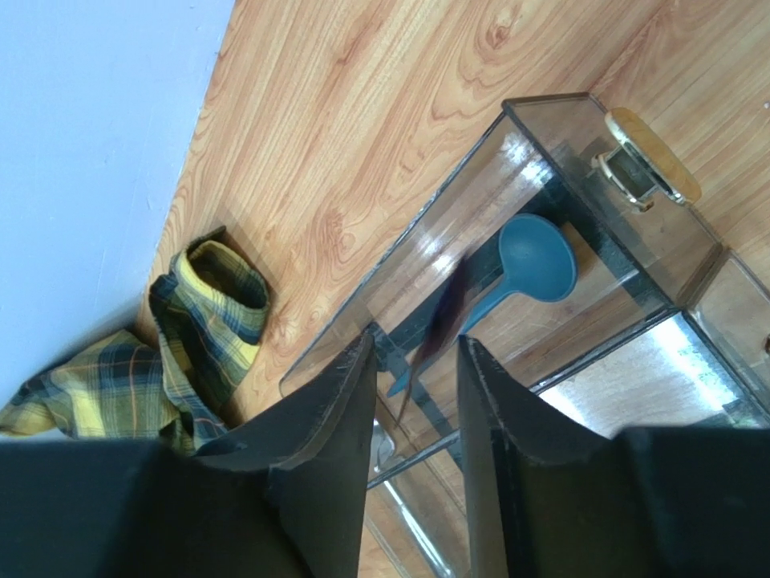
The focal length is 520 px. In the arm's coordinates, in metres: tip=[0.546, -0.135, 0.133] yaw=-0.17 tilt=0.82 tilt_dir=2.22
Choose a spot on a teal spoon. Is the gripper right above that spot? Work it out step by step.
Teal spoon: at (535, 258)
Going straight down, the gripper lands at: (552, 265)
Error right in the picture ~ -0.008 m
Error up in the picture ~ 0.002 m
Picture right, in the arm's axes = (cos(yaw), sin(yaw)) = (cos(-0.17), sin(-0.17)) = (0.986, -0.169)
Picture up, in the arm's axes = (-sin(yaw), cos(yaw)) = (0.169, 0.986)
Move = error right * picture right + error up * picture up = -0.008 * (0.986, -0.169) + 0.002 * (0.169, 0.986) = (-0.008, 0.003) m
New position = tip + move = (0.546, -0.135) + (-0.008, 0.003) = (0.538, -0.132) m
Length of the move = sqrt((-0.008)**2 + 0.003**2) = 0.009 m
Lined up (within 0.02 m)? 0.009 < 0.02, so yes
